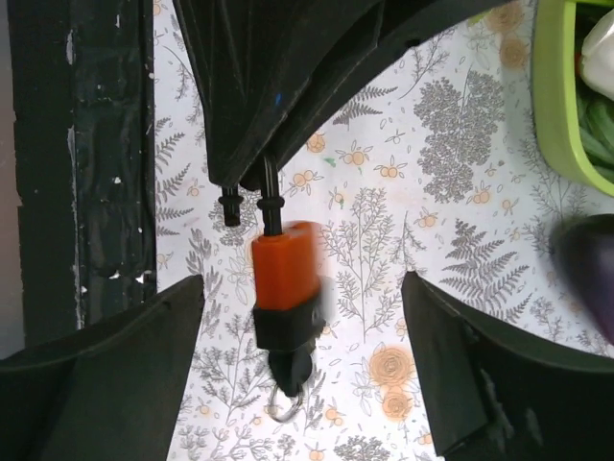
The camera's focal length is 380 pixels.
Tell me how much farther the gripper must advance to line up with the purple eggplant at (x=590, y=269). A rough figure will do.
106 millimeters in the pointing direction.
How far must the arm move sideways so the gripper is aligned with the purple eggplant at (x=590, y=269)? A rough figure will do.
Estimate: 248 millimeters to the right.
